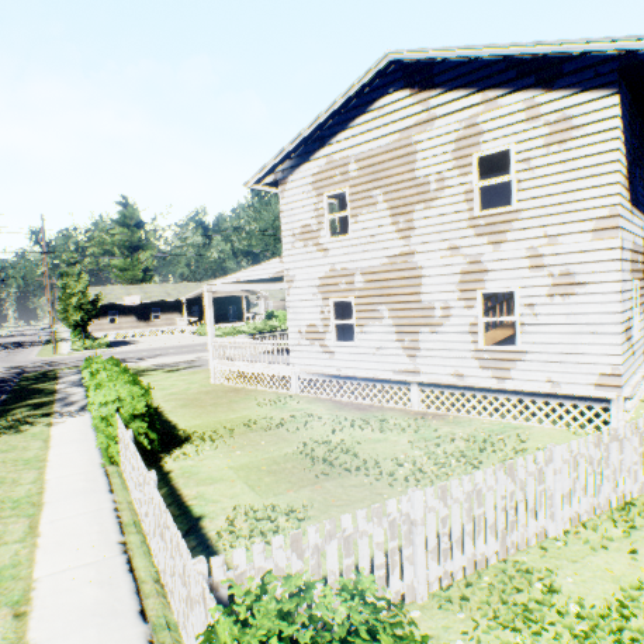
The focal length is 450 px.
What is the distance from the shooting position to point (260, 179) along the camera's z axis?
16732 mm

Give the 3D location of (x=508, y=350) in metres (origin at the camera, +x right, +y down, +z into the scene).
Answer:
(4.76, 0.76, 11.80)

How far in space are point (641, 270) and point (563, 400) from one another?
16.7 ft

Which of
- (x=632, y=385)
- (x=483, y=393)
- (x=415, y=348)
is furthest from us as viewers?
(x=415, y=348)

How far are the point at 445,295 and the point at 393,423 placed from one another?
151 inches

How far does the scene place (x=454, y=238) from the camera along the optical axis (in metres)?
12.5

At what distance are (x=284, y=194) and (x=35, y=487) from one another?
38.8 ft

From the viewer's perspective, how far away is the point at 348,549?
4.62 metres

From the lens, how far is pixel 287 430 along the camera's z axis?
1201cm

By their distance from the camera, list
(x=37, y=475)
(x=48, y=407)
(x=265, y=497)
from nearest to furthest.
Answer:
(x=265, y=497)
(x=37, y=475)
(x=48, y=407)

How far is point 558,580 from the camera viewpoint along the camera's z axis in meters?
5.47

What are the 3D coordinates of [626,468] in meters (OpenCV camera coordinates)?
(4.74, 2.30, 7.23)

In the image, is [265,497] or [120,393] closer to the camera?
[265,497]

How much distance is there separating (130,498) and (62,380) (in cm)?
1776

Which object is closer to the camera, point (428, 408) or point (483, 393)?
point (483, 393)

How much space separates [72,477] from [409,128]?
12.3 meters

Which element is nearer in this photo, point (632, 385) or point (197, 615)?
point (197, 615)

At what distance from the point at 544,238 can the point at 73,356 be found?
119ft

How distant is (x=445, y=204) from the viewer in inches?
495

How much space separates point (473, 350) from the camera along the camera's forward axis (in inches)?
487

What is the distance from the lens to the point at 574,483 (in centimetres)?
656

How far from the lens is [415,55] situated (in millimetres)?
12238

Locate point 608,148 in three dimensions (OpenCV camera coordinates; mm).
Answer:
(6171, -3748, 10172)
